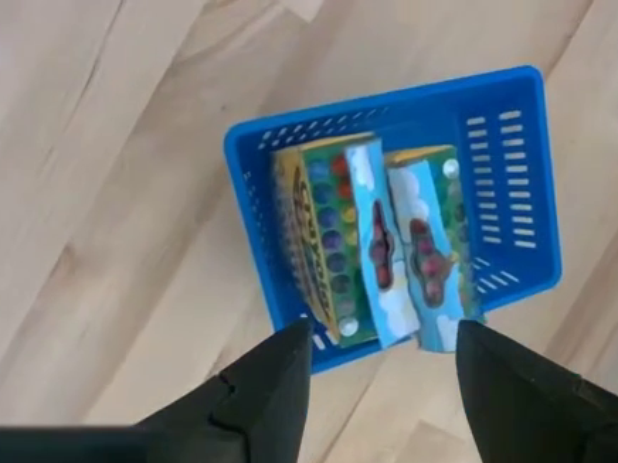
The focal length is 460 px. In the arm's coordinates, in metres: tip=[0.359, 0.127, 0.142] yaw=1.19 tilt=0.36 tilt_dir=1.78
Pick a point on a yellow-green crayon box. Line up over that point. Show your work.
Yellow-green crayon box: pixel (316, 206)
Spot straight below the gripper: (331, 286)
Offset right in the image ≈ -0.006 m
Offset up in the image ≈ 0.028 m
Image right, in the arm's axes = (cos(yaw), sin(yaw)) = (cos(1.19), sin(1.19)) = (0.372, 0.928)
Image up, in the arm's axes = (-sin(yaw), cos(yaw)) = (-0.928, 0.372)
Move = offset right × image right + offset up × image up = -0.006 × (0.372, 0.928) + 0.028 × (-0.928, 0.372) = (-0.028, 0.005) m
New position = tip + move = (0.359, 0.127) + (-0.028, 0.005) = (0.331, 0.132) m
Length of the move = √((-0.028)² + 0.005²) = 0.028 m
Already lined up (within 0.02 m)? 0.028 ≥ 0.02, so no
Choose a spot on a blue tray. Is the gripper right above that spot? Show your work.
Blue tray: pixel (476, 112)
Spot straight below the gripper: (331, 286)
Offset right in the image ≈ 0.105 m
Offset up in the image ≈ 0.075 m
Image right, in the arm's axes = (cos(yaw), sin(yaw)) = (cos(1.19), sin(1.19)) = (0.372, 0.928)
Image up, in the arm's axes = (-sin(yaw), cos(yaw)) = (-0.928, 0.372)
Move = offset right × image right + offset up × image up = 0.105 × (0.372, 0.928) + 0.075 × (-0.928, 0.372) = (-0.031, 0.125) m
New position = tip + move = (0.359, 0.127) + (-0.031, 0.125) = (0.328, 0.252) m
Length of the move = √((-0.031)² + 0.125²) = 0.129 m
Lined up (within 0.02 m)? 0.129 ≥ 0.02, so no
